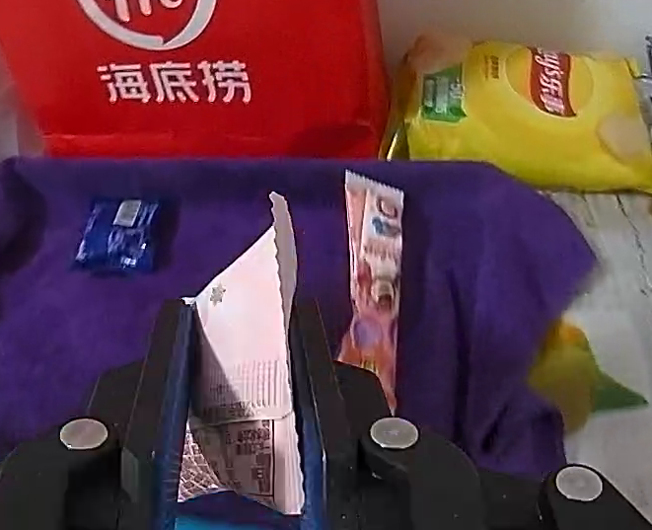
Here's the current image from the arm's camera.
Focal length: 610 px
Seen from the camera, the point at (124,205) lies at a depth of 14.6 in.
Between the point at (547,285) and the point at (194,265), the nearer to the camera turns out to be the point at (547,285).
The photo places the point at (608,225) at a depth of 13.3 in.
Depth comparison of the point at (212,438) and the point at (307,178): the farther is the point at (307,178).
